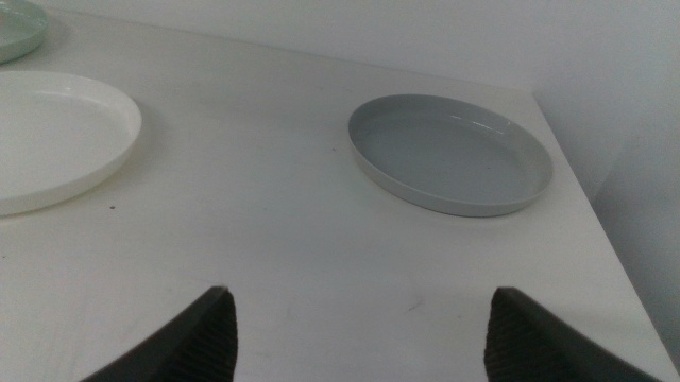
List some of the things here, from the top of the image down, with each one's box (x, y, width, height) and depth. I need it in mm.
1. white plate: [0, 71, 141, 144], 390 mm
2. white plate: [350, 94, 202, 122], 449 mm

